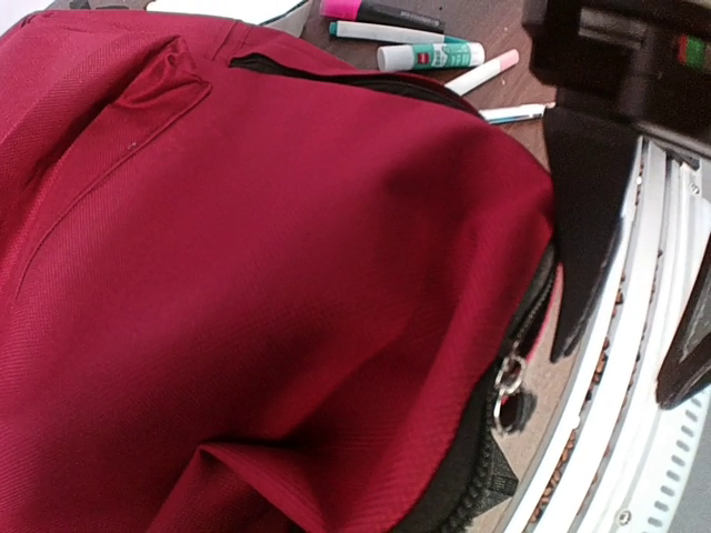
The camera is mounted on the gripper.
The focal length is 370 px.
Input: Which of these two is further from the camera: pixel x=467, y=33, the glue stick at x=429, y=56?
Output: pixel x=467, y=33
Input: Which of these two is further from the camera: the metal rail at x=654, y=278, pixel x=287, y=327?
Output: the metal rail at x=654, y=278
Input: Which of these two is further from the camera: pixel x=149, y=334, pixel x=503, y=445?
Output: pixel x=503, y=445
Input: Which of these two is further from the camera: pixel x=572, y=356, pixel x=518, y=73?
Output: pixel x=518, y=73
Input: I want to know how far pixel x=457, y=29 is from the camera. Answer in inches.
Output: 10.9 in
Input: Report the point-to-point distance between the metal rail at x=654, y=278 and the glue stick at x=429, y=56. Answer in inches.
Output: 9.1 in
